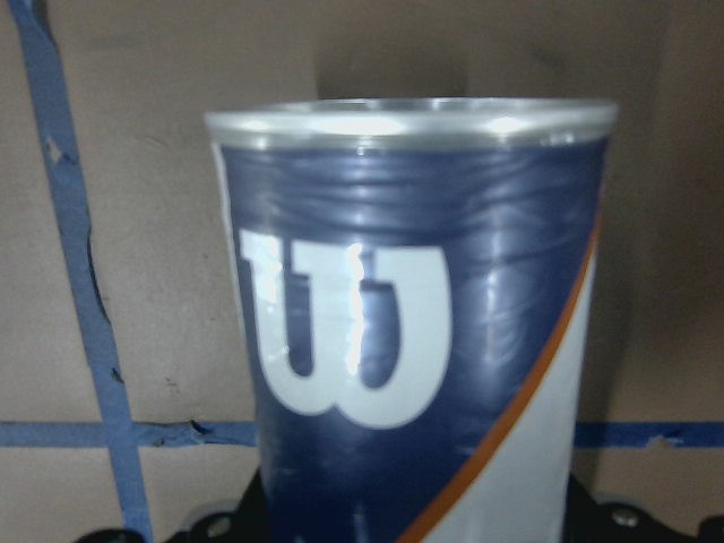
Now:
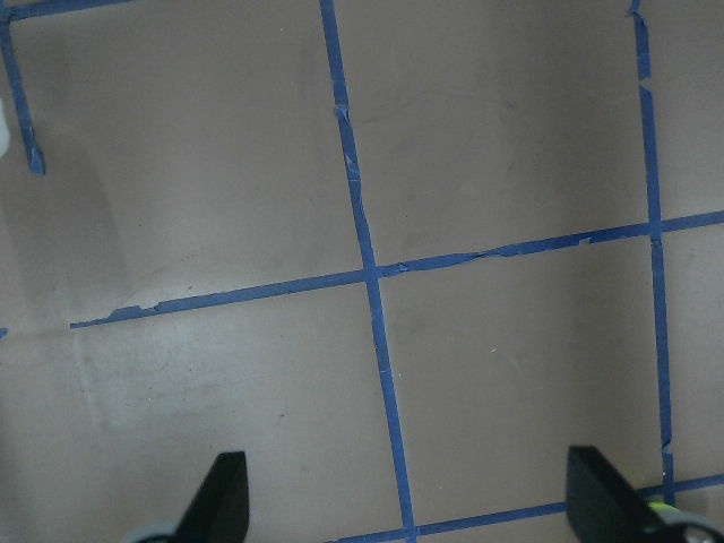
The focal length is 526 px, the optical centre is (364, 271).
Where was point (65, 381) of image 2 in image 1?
out of view
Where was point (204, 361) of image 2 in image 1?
out of view
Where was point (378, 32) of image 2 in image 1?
out of view
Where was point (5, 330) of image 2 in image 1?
out of view
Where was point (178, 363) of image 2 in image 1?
out of view
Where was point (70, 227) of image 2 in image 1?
out of view
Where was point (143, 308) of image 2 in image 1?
out of view
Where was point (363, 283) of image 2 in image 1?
[105, 449]
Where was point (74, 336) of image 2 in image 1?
out of view
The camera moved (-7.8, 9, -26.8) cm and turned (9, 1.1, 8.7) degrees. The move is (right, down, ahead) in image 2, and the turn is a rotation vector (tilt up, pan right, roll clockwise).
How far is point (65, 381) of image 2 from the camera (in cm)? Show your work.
Match in image 1: out of view, so can't triangulate
Estimated depth: about 43.8 cm
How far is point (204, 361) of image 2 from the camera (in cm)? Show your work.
Match in image 1: out of view, so can't triangulate
Estimated depth: about 43.9 cm
